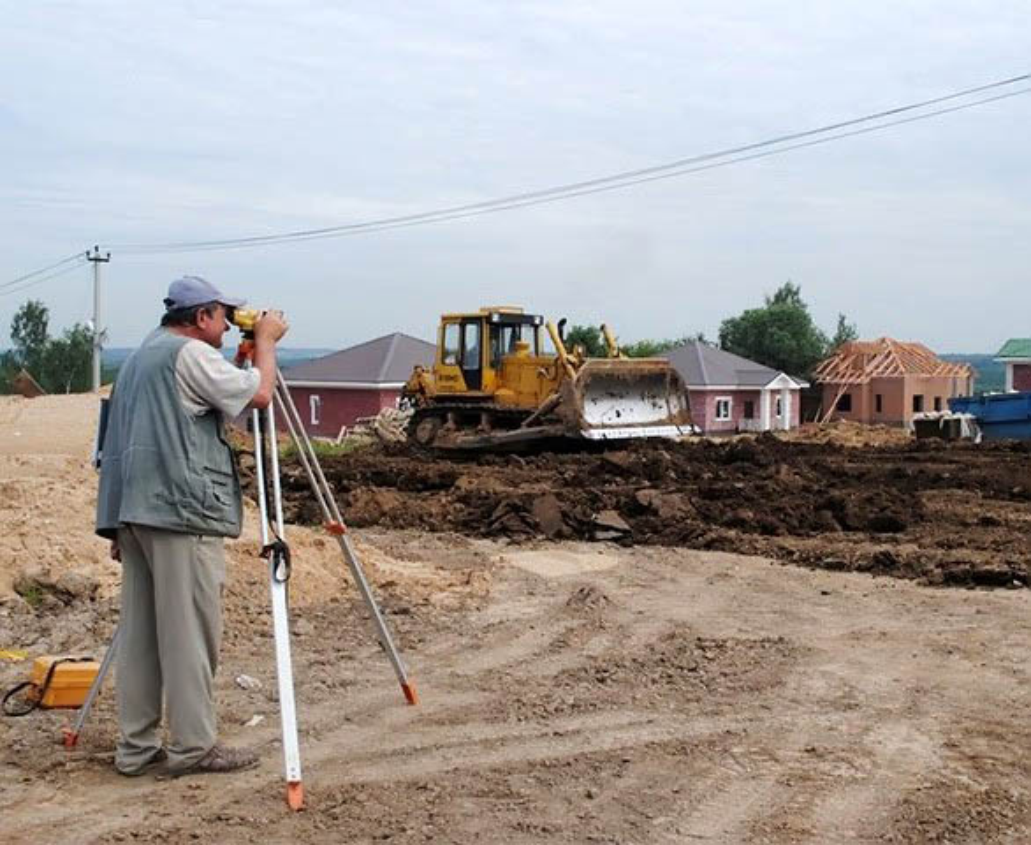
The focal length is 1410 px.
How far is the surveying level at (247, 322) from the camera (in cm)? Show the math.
Edge pixels: (231, 311), (266, 311)
Actual span ≈ 14.1 cm
Span in the image = 266 - 231 = 35 px
Distance from the camera = focal length × actual span / span in the image = 1410 × 14.1 / 35 = 568.0 cm
